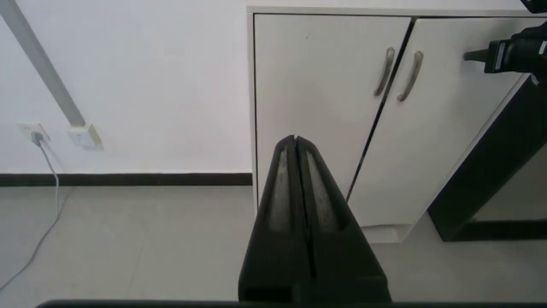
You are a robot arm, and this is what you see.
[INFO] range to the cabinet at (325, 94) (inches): 20.4
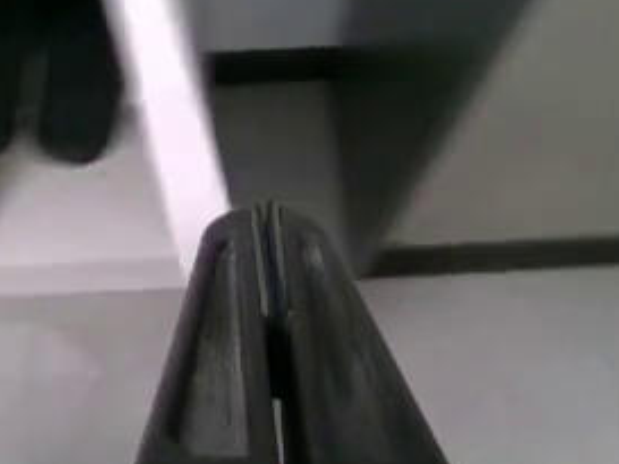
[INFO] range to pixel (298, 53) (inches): 40.9
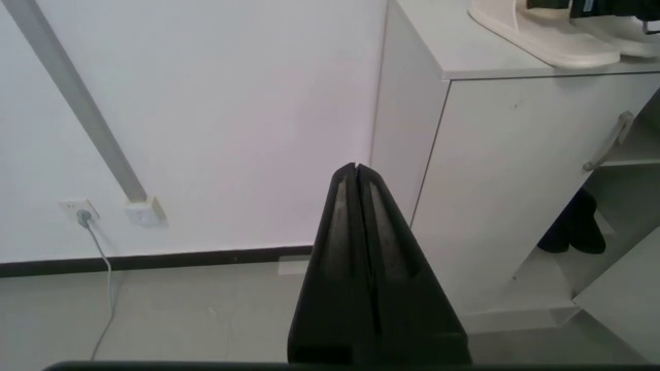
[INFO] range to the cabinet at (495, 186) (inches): 17.9
